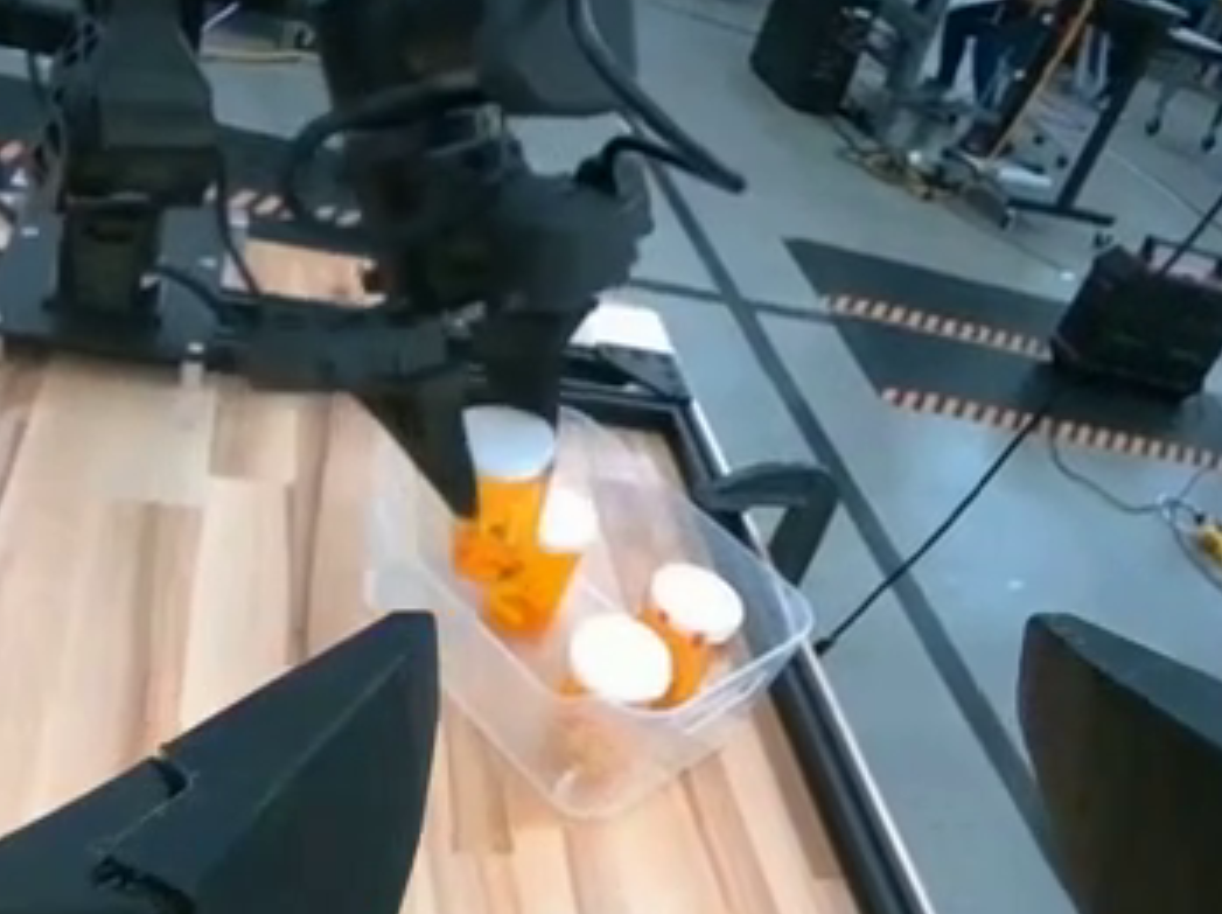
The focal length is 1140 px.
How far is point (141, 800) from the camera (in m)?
0.07
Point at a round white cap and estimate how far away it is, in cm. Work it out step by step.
Location: (618, 653)
Opposite edges: (568, 658), (670, 658)
Span in the image = 670 − 568 = 102 px
True span ≈ 4.6 cm
Depth = focal length × true span ÷ span in the image = 1140 × 4.6 ÷ 102 = 51.4 cm
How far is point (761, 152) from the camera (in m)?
4.40
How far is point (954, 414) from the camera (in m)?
2.99
